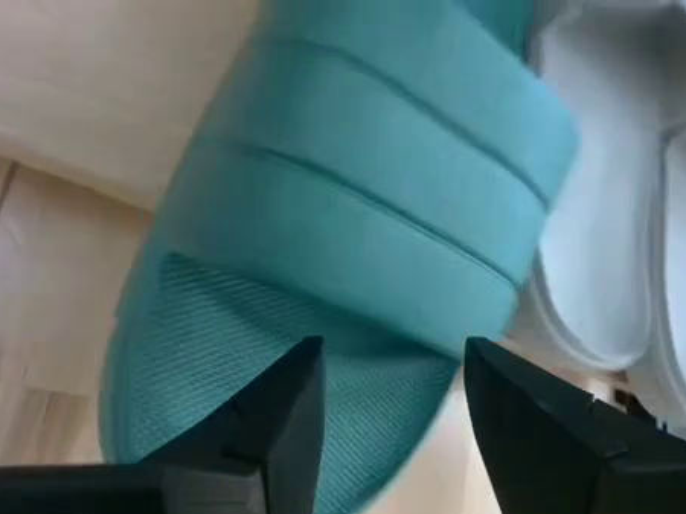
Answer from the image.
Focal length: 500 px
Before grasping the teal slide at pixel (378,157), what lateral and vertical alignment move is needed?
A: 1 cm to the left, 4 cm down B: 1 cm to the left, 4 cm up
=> B
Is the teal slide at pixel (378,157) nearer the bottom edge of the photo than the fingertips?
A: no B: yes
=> A
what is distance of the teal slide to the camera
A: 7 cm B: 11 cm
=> B
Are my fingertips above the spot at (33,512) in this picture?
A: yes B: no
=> A
